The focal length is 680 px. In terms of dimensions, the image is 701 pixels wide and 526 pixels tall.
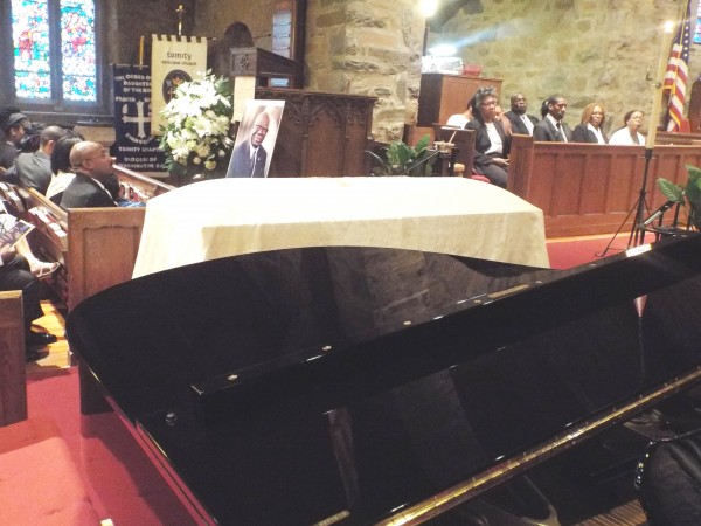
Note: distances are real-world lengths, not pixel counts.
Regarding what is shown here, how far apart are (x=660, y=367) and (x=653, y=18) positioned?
9.46 metres

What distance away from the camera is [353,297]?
6.56 ft

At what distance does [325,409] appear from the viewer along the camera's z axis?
1.27m

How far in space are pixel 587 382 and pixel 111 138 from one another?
10.9 metres

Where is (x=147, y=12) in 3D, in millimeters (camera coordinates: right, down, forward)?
(-3419, -4226, 11516)

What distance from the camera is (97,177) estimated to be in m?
4.33

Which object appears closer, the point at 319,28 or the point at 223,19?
the point at 319,28

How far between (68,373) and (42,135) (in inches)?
133

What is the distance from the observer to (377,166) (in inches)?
231

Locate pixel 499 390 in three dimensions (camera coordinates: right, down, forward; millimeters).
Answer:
(321, 276, 1474)

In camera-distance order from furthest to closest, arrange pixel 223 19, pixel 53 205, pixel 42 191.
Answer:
pixel 223 19 → pixel 42 191 → pixel 53 205

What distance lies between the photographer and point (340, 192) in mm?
2756

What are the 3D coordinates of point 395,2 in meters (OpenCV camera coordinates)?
(0.45, -2.60, 6.83)

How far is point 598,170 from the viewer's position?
22.8ft

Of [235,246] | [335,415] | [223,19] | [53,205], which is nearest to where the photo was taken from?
[335,415]

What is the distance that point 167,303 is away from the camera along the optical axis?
6.10 ft

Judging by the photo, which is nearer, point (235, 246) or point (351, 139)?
point (235, 246)

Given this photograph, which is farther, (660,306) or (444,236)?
(444,236)

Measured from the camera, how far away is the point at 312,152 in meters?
5.55

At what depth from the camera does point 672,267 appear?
2.00m

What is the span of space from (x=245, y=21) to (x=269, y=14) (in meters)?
0.99

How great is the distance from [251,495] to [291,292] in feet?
3.29

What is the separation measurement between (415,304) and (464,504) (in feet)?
2.87
